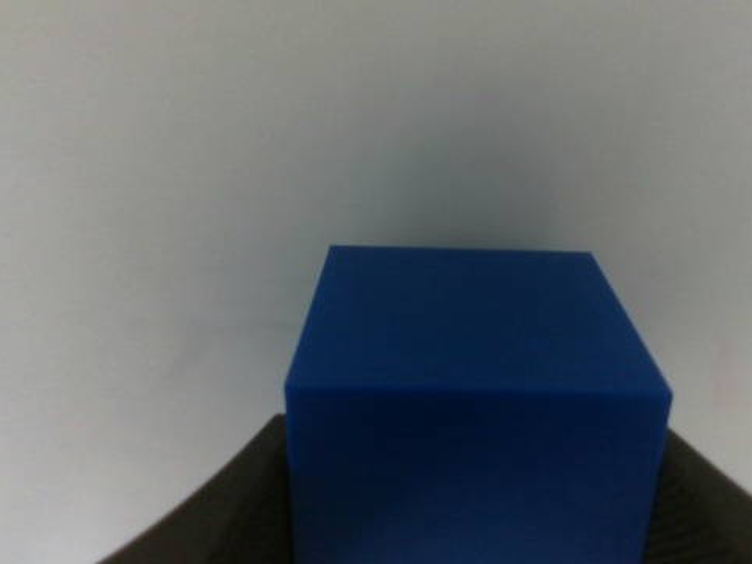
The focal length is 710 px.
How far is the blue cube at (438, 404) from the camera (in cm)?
9.8
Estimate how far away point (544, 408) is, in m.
0.10
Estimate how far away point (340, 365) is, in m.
0.10
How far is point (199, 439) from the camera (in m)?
0.19
